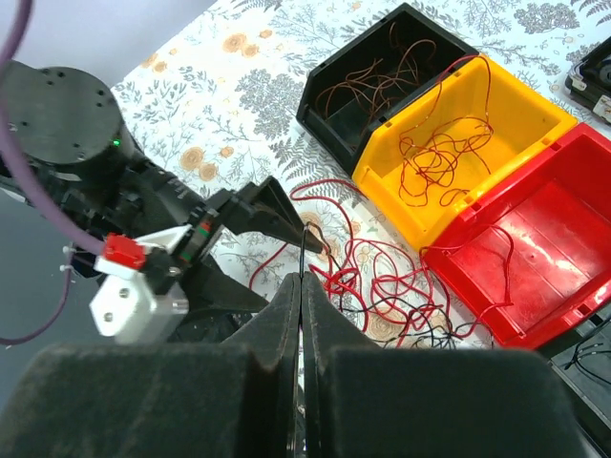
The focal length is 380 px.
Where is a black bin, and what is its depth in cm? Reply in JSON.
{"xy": [340, 116], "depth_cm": 49.4}
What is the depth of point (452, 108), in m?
0.412
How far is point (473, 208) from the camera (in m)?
0.329
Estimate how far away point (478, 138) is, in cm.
42.6
